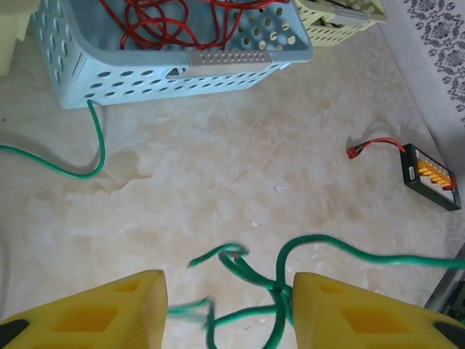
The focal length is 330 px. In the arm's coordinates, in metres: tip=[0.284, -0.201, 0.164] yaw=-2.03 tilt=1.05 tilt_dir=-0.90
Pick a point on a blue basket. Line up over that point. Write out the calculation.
Blue basket: at (77, 35)
Where the gripper would land: (85, 305)
Error right in the image ≈ -0.049 m
Error up in the image ≈ 0.120 m
Image right, in the arm's axes = (cos(yaw), sin(yaw)) = (cos(-2.03), sin(-2.03)) = (-0.443, -0.896)
Image up, in the arm's axes = (-sin(yaw), cos(yaw)) = (0.896, -0.443)
Move = error right · image right + error up · image up = -0.049 · (-0.443, -0.896) + 0.120 · (0.896, -0.443) = (0.129, -0.009) m
Goal = tip + move = (0.284, -0.201) + (0.129, -0.009) = (0.413, -0.210) m
Length of the move = √(0.129² + (-0.009)²) = 0.129 m
Lined up already (within 0.02 m)? 0.129 ≥ 0.02, so no
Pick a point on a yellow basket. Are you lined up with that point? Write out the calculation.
Yellow basket: at (1, 12)
Where the gripper would land: (85, 305)
Error right in the image ≈ -0.081 m
Error up in the image ≈ 0.116 m
Image right, in the arm's axes = (cos(yaw), sin(yaw)) = (cos(-2.03), sin(-2.03)) = (-0.443, -0.896)
Image up, in the arm's axes = (-sin(yaw), cos(yaw)) = (0.896, -0.443)
Move = error right · image right + error up · image up = -0.081 · (-0.443, -0.896) + 0.116 · (0.896, -0.443) = (0.140, 0.021) m
Goal = tip + move = (0.284, -0.201) + (0.140, 0.021) = (0.424, -0.180) m
Length of the move = √(0.140² + 0.021²) = 0.142 m
Lined up (within 0.02 m)? 0.142 ≥ 0.02, so no
